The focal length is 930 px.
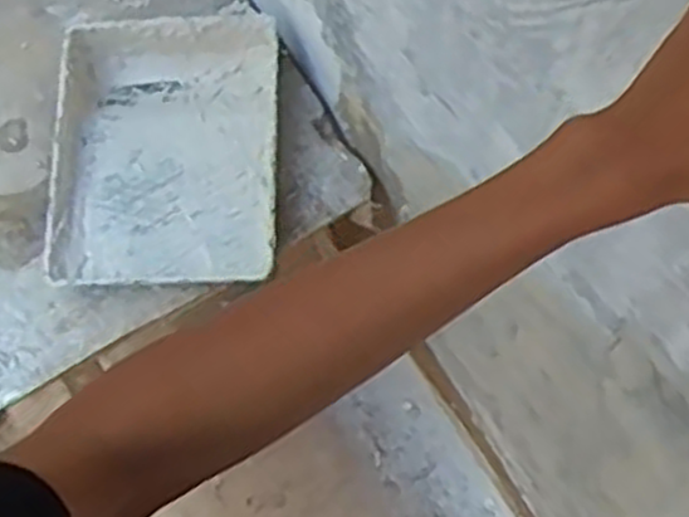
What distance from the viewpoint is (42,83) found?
4.141 feet

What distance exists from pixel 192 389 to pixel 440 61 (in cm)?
53.3

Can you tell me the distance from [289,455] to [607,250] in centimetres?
93.5

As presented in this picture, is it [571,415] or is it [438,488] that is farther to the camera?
[438,488]

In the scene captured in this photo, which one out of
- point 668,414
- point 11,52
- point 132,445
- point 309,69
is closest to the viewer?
point 132,445

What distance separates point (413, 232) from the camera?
412 mm

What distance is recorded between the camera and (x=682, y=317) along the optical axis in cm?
70.6

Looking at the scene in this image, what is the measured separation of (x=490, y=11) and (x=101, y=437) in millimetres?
460

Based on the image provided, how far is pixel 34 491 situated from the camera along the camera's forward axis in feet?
1.228

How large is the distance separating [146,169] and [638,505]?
28.25 inches

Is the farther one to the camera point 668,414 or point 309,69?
point 309,69

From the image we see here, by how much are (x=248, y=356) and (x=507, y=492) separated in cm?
117.9

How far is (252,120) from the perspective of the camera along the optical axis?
1214mm

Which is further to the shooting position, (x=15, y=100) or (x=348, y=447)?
(x=348, y=447)

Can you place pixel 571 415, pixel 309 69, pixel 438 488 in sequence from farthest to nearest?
1. pixel 438 488
2. pixel 309 69
3. pixel 571 415

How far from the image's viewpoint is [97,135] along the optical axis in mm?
1239

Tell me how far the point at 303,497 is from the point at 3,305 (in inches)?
24.25

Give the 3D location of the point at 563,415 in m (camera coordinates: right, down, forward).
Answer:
(0.258, 0.184, 1.106)

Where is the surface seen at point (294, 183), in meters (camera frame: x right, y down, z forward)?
(-0.064, -0.098, 1.212)

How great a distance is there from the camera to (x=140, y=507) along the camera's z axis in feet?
1.410

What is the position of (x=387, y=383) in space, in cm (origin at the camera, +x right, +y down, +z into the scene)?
(7.5, 21.2, 161.5)

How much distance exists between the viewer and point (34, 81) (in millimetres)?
1288

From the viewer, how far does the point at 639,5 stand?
0.535 metres
